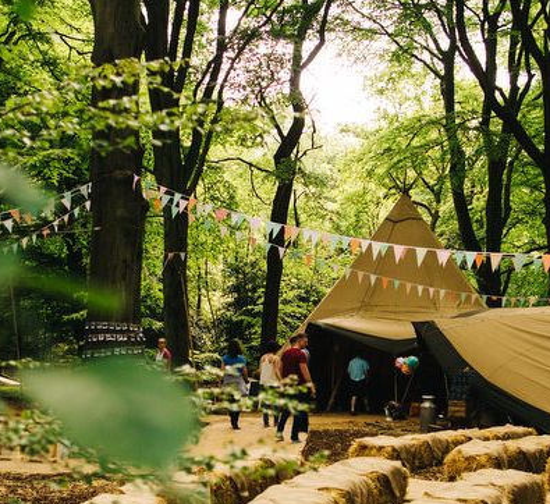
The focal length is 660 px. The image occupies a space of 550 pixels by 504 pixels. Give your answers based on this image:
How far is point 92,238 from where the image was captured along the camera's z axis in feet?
17.7

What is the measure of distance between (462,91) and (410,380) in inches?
512

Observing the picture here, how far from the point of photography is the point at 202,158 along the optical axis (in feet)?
41.6

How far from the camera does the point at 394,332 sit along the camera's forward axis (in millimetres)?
14302

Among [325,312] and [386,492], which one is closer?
[386,492]

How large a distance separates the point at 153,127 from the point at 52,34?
14809mm

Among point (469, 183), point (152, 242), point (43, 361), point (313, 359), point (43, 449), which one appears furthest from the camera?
point (469, 183)

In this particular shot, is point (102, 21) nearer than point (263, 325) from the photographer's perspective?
Yes

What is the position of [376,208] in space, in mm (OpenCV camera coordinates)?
(4802, -1995, 31848)

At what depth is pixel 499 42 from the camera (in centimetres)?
2136

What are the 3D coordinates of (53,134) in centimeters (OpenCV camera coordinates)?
(-86, -45, 263)

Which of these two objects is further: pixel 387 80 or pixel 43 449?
pixel 387 80

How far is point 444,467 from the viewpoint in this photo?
24.6ft

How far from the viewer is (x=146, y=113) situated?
9.39 feet

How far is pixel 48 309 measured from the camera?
577mm

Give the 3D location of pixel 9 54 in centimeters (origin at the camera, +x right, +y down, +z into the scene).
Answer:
(-139, -102, 356)

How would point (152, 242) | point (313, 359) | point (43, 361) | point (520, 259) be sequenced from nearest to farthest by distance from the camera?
point (43, 361) → point (520, 259) → point (313, 359) → point (152, 242)

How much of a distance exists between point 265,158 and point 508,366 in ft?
55.5

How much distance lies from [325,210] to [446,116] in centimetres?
601

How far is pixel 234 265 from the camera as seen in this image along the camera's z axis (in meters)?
25.0

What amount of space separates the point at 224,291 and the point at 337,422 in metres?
13.2

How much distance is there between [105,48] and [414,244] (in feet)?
37.2

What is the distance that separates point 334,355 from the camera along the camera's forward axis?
1507cm
